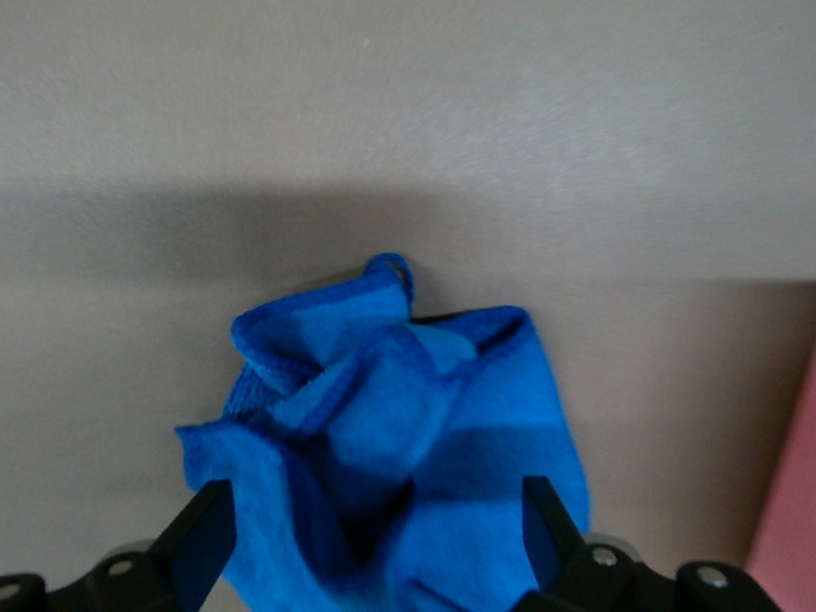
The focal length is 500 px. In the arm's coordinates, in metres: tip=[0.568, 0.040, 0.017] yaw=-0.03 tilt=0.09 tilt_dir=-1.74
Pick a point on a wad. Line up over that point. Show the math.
Wad: at (383, 432)
Where the gripper would land: (378, 487)
Gap right in the picture: about 0.002 m
Gap up in the picture: about 0.025 m
Picture right, in the arm's axes = (cos(yaw), sin(yaw)) = (cos(-0.03), sin(-0.03)) = (1.000, -0.030)
Picture up, in the arm's axes = (-sin(yaw), cos(yaw)) = (0.030, 1.000)
Move = gap right * picture right + gap up * picture up = 0.002 * (1.000, -0.030) + 0.025 * (0.030, 1.000) = (0.003, 0.025) m
Target = tip + move = (0.568, 0.040) + (0.003, 0.025) = (0.571, 0.065) m
Length of the move = sqrt(0.003^2 + 0.025^2) = 0.025 m
Lined up to begin with (within 0.02 m)? 0.025 >= 0.02, so no
